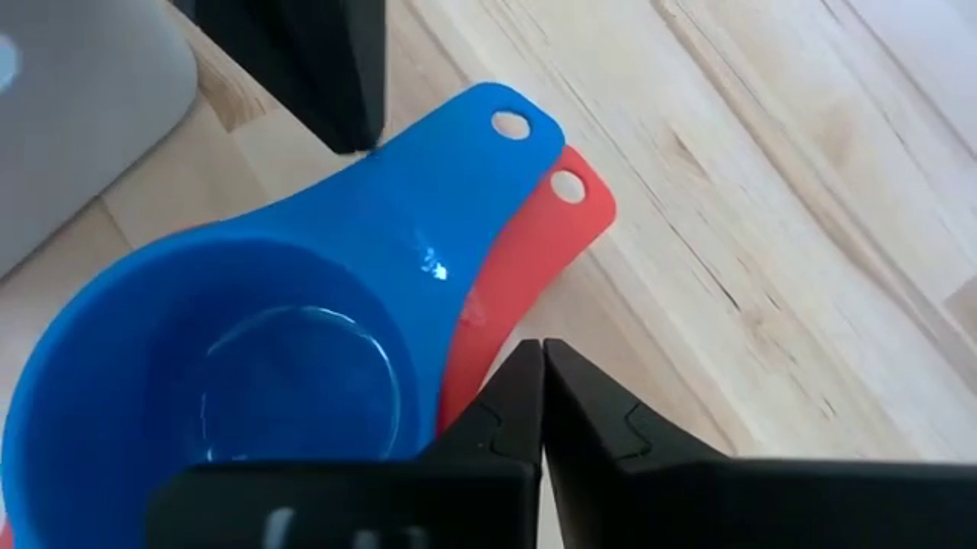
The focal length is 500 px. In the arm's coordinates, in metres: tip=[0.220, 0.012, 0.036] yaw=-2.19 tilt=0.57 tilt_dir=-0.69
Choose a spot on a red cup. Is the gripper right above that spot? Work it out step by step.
Red cup: pixel (525, 267)
Going straight down, the gripper lands at: (521, 369)
Offset right in the image ≈ -0.004 m
Offset up in the image ≈ 0.022 m
Image right, in the arm's axes = (cos(yaw), sin(yaw)) = (cos(-2.19), sin(-2.19)) = (-0.580, -0.814)
Image up, in the arm's axes = (-sin(yaw), cos(yaw)) = (0.814, -0.580)
Move = offset right · image right + offset up · image up = -0.004 · (-0.580, -0.814) + 0.022 · (0.814, -0.580) = (0.020, -0.010) m
Target = tip + move = (0.220, 0.012) + (0.020, -0.010) = (0.240, 0.002) m
Distance to move = √(0.020² + (-0.010)²) = 0.022 m
Lined up (within 0.02 m)? 0.022 ≥ 0.02, so no
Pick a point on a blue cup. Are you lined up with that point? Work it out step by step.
Blue cup: pixel (229, 374)
Going straight down, the gripper lands at: (521, 369)
Offset right in the image ≈ -0.081 m
Offset up in the image ≈ -0.002 m
Image right, in the arm's axes = (cos(yaw), sin(yaw)) = (cos(-2.19), sin(-2.19)) = (-0.580, -0.814)
Image up, in the arm's axes = (-sin(yaw), cos(yaw)) = (0.814, -0.580)
Move = offset right · image right + offset up · image up = -0.081 · (-0.580, -0.814) + (-0.002) · (0.814, -0.580) = (0.045, 0.067) m
Target = tip + move = (0.220, 0.012) + (0.045, 0.067) = (0.265, 0.079) m
Distance to move = √(0.045² + 0.067²) = 0.081 m
Lined up (within 0.02 m)? 0.081 ≥ 0.02, so no
